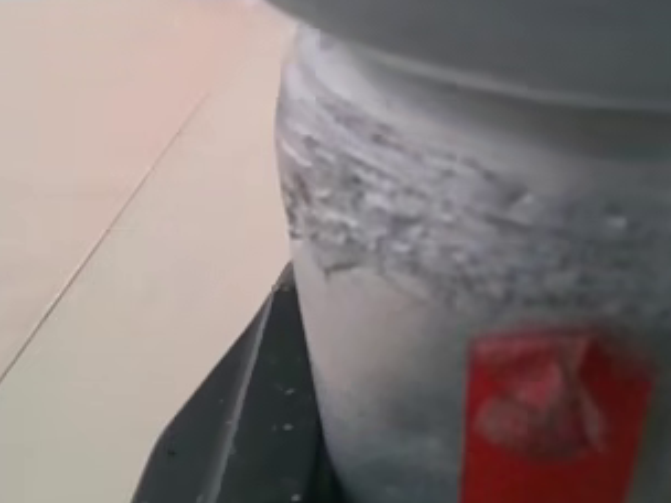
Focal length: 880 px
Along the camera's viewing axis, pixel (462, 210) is 5 cm out.
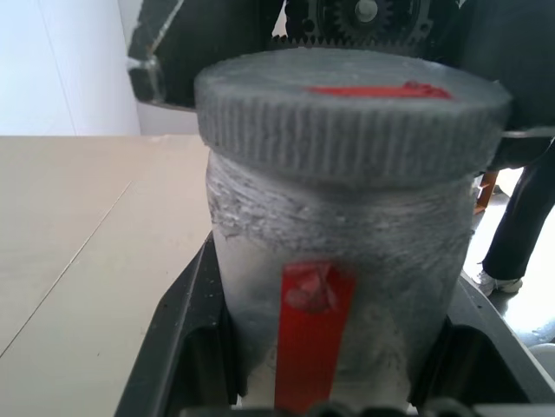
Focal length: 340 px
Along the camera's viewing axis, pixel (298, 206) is 6 cm out.
